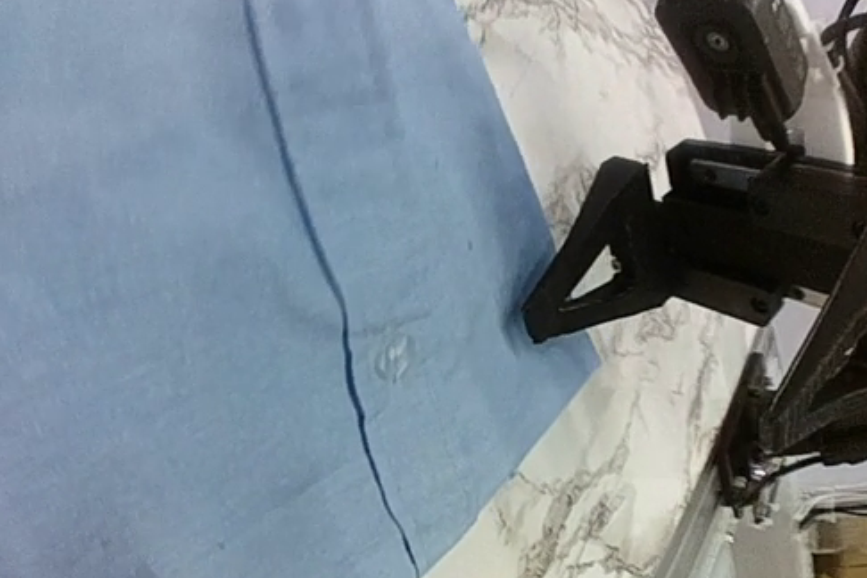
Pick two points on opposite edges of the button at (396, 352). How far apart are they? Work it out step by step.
Actual span ≈ 1.6 cm
Opposite edges: (383, 379), (406, 334)
Span in the image = sqrt((406 - 383)^2 + (379 - 334)^2) = 51 px
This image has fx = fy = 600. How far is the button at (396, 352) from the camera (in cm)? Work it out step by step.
Depth = focal length * actual span / span in the image = 600 * 1.6 / 51 = 18.8 cm
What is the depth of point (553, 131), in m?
0.308
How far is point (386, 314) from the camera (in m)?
0.185
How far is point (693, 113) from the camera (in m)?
0.551
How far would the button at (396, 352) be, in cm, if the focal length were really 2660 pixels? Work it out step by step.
Depth = focal length * actual span / span in the image = 2660 * 1.6 / 51 = 83.5 cm
